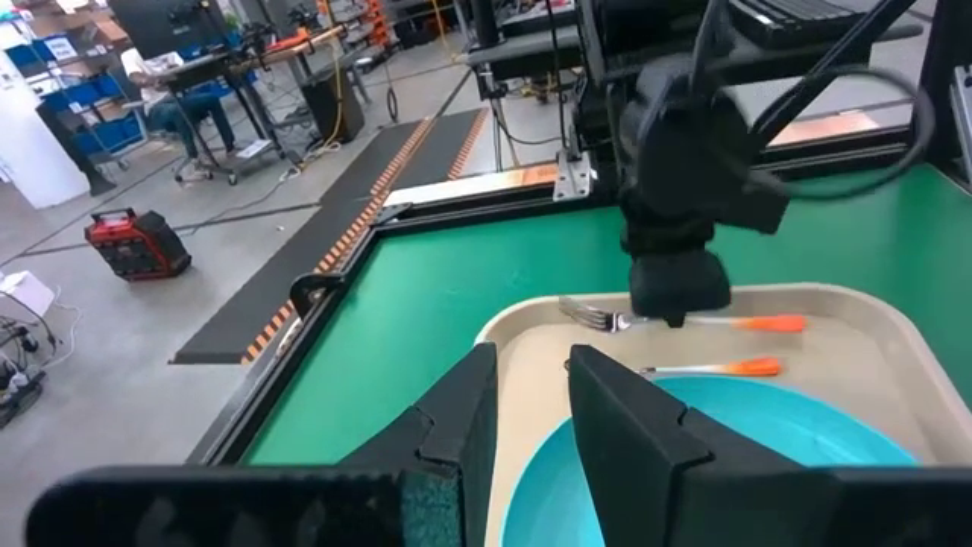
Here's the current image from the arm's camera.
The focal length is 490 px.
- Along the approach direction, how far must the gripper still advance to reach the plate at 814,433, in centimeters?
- Looks like 19.5 centimeters.
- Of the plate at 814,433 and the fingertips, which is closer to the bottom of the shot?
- The plate at 814,433 is closer to the bottom edge than the fingertips.
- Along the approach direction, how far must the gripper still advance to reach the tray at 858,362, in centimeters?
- Looks like 27.3 centimeters.
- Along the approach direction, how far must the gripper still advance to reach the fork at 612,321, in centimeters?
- Looks like 38.3 centimeters.
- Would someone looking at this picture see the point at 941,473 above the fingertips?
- No.
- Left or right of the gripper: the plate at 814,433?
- The plate at 814,433? right.
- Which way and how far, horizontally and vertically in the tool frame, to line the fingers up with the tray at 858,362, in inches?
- To line the gripper up with the tray at 858,362 in its own frame, it should move 12.0 inches to the right and 6.1 inches down.
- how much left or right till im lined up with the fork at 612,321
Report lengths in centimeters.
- My estimate is 11.9 centimeters to the right.
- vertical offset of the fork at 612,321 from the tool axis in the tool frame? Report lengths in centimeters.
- In the gripper's own frame, the vertical correction needed to align with the fork at 612,321 is 16.7 centimeters down.
